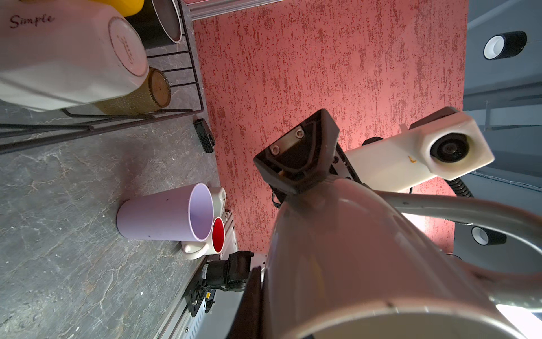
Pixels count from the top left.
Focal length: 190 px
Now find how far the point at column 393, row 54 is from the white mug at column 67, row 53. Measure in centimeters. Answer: Approximately 86.1cm.
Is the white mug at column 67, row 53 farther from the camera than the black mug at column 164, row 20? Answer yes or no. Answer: No.
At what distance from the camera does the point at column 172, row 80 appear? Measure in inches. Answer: Depth: 19.6in.
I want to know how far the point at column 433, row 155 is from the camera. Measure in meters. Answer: Estimated at 0.132m.
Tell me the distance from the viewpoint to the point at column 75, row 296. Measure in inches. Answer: Approximately 9.2in.
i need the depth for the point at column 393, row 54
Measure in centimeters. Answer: Maybe 68.4cm.
